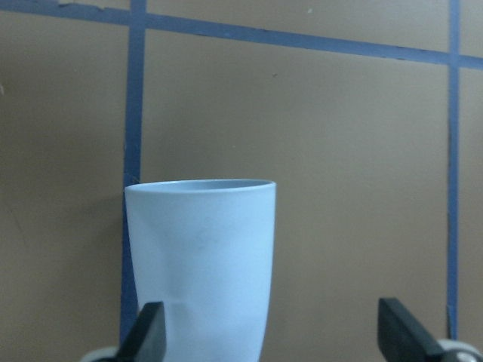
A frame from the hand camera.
Q1. tcp to the cup along the approach axis, how far
I need it in cm. Digits only.
A1. 0.7

Q2. For the cup, what's the left/right correction for the gripper? I need it in cm. Digits only. Count right as positive.
A2. -3.1

